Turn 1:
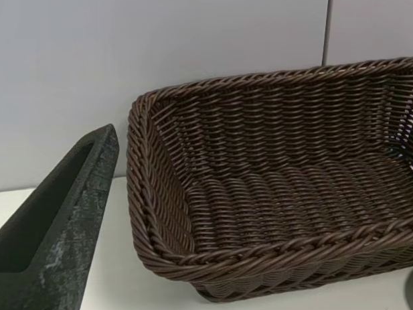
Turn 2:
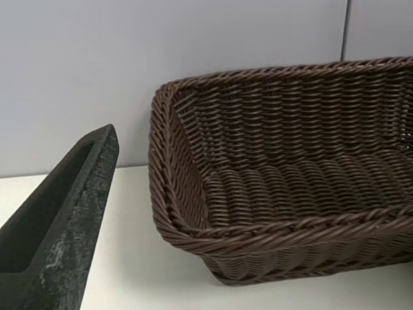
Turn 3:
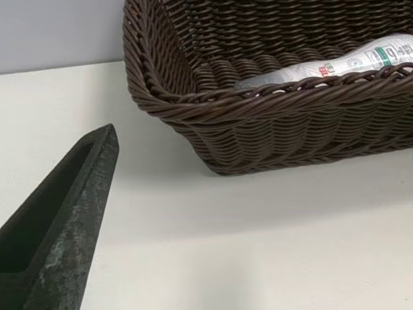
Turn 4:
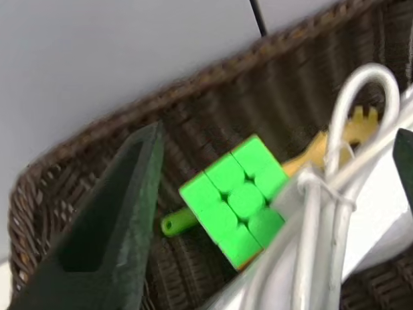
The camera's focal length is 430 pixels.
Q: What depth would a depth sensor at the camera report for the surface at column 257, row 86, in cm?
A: Approx. 26.8 centimetres
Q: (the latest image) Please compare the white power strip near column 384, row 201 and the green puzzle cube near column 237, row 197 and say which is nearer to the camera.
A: The white power strip
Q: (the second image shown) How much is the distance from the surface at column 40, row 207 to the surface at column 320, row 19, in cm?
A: Approx. 34.8 centimetres
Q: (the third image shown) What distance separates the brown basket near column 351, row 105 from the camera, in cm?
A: Approx. 24.0 centimetres
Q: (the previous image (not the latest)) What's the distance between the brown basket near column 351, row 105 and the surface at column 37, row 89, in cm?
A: Approx. 30.7 centimetres
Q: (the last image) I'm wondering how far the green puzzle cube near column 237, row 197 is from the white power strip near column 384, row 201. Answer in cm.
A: Approx. 8.1 centimetres
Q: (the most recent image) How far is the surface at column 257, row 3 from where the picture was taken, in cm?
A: Approx. 24.3 centimetres
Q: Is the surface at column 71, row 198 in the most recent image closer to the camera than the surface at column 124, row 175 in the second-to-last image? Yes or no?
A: Yes
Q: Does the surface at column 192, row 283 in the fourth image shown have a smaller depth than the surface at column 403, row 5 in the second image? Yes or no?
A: Yes
